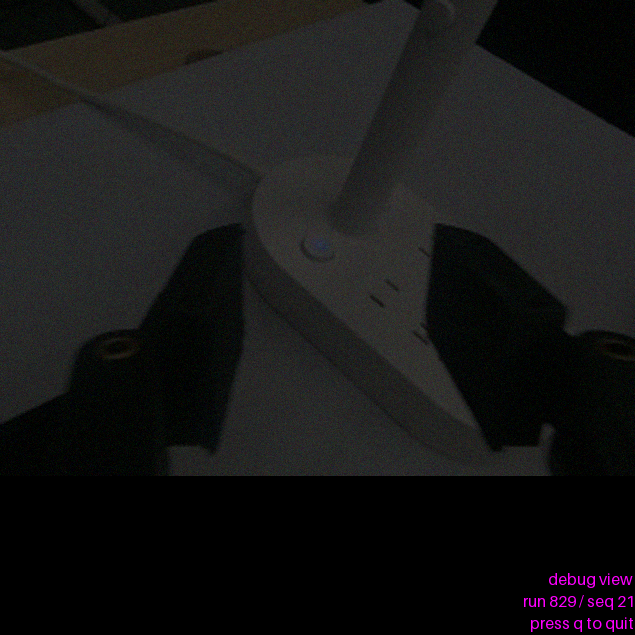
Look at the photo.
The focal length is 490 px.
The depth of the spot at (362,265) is 0.230 m.
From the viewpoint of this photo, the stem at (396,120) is 0.192 m away.
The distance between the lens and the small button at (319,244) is 0.228 m.
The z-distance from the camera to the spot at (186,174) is 0.278 m.
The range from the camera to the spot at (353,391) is 0.222 m.
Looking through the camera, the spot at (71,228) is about 0.235 m away.
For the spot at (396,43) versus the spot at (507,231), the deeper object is the spot at (396,43).
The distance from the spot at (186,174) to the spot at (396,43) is 0.273 m.
